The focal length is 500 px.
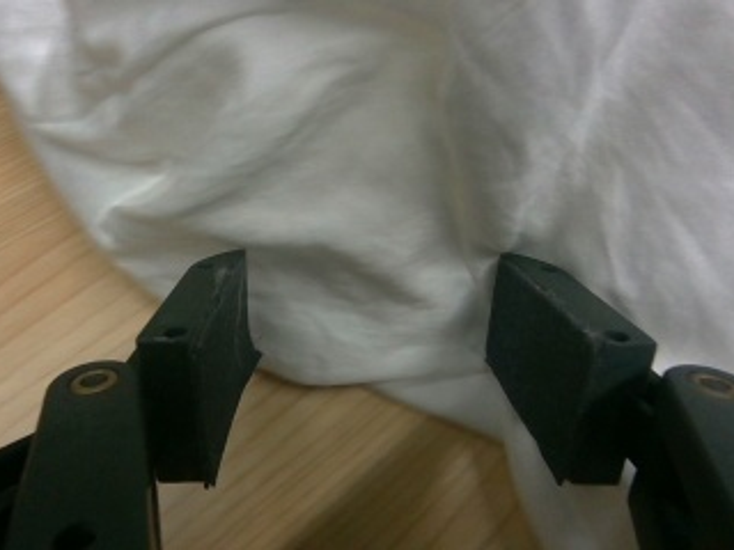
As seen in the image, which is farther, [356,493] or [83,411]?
[356,493]

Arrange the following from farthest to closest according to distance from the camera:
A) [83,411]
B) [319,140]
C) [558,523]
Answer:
[319,140] > [558,523] > [83,411]

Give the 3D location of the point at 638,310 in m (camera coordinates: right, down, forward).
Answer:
(0.049, 0.007, 0.095)

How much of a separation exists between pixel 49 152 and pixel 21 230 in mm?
23

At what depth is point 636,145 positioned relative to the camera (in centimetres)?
10.8

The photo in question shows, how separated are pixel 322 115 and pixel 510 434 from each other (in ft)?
0.250

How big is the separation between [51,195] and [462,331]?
11.5 cm

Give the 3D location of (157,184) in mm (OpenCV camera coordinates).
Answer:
(-51, -22, 117)

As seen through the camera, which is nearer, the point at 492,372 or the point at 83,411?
the point at 83,411

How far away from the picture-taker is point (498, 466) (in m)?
0.106

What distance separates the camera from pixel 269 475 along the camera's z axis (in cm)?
10.8

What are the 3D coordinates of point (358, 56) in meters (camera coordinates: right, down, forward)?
(-0.002, -0.045, 0.102)

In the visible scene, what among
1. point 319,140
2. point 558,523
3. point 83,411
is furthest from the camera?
point 319,140

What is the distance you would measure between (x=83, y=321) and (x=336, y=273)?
0.067 metres

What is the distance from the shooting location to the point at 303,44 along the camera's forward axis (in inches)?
4.09

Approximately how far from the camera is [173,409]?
70 millimetres

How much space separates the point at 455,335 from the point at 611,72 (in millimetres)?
62

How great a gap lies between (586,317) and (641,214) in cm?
4.4

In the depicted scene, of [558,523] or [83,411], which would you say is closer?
[83,411]

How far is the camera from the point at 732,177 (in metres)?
0.098

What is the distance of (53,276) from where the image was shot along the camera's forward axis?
12.4 centimetres

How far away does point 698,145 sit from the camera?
102 mm

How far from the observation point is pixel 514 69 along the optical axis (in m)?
0.103
